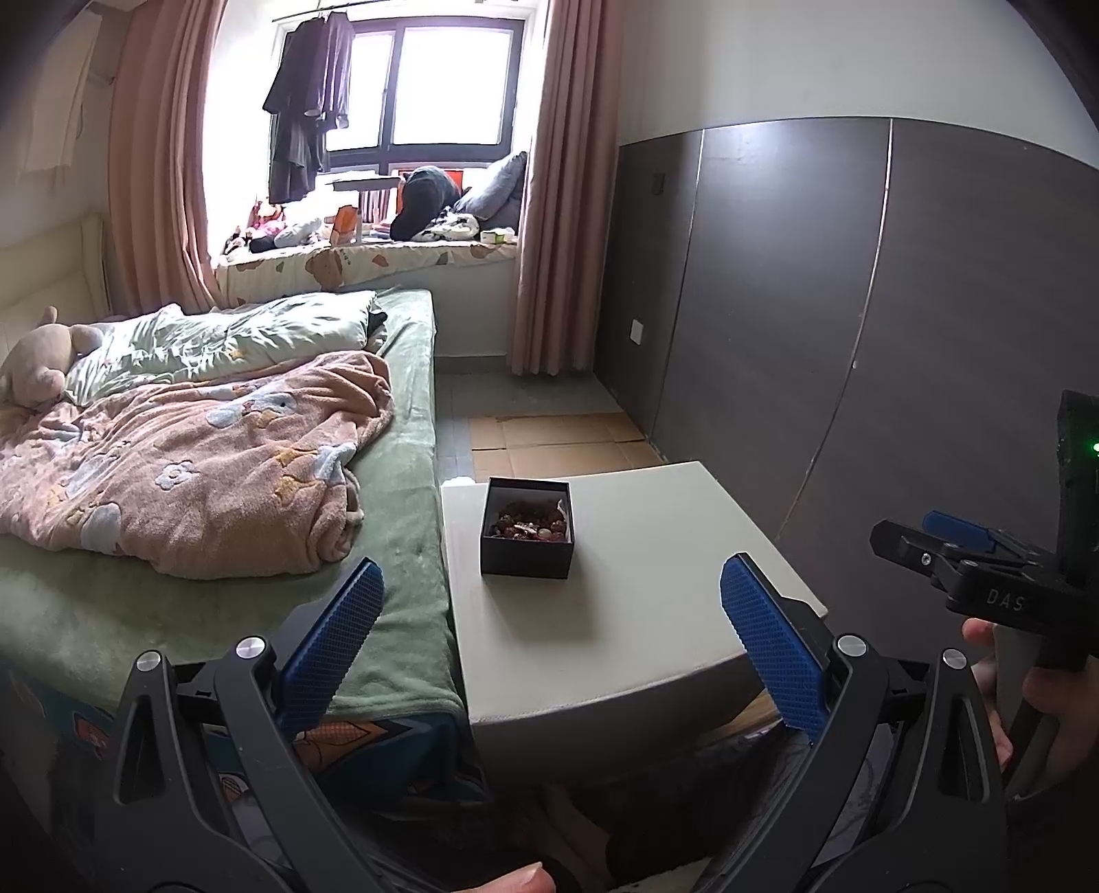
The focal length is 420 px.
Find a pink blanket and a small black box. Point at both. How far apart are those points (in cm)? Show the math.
Pink blanket: pixel (219, 479), depth: about 43.6 cm
Small black box: pixel (501, 556), depth: about 46.8 cm
Offset across the image: about 39.6 cm
Depth offset = 46.8 - 43.6 = 3.2 cm
Total distance = sqrt(offset across the image^2 + depth offset^2) = sqrt(39.6^2 + 3.2^2) = 39.7 cm
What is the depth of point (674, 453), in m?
1.483
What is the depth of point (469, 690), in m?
0.347
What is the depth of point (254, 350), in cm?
85.3
